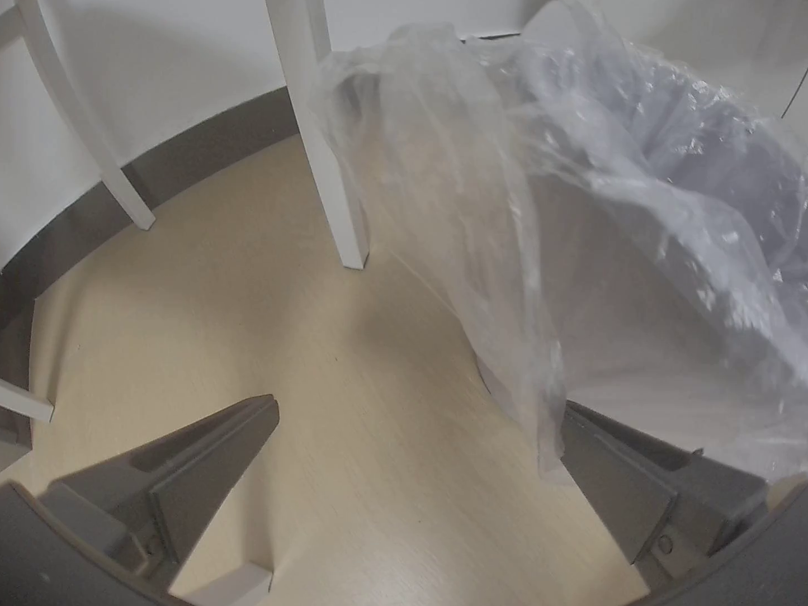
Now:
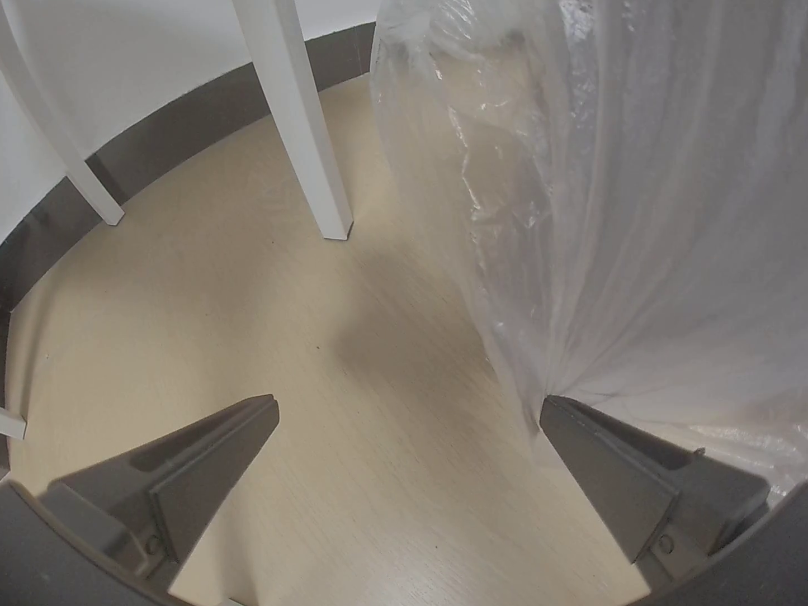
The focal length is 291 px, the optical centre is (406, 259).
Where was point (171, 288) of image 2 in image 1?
[206, 296]
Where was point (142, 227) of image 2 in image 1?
[173, 234]
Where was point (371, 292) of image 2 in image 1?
[382, 317]
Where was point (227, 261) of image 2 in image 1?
[258, 278]
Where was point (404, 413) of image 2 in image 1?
[402, 417]
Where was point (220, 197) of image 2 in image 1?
[250, 215]
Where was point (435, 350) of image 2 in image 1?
[431, 369]
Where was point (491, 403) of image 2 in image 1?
[471, 414]
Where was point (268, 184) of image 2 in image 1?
[295, 208]
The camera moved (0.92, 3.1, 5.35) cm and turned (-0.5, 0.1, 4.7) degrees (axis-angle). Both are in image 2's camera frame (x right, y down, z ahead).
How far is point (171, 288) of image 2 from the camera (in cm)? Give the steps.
Same point in image 1: (206, 296)
Lens distortion: too large to triangulate
Depth by eye: about 25.5 cm
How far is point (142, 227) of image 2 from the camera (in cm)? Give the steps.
Same point in image 1: (173, 234)
Lens distortion: too large to triangulate
Depth by eye: about 30.8 cm
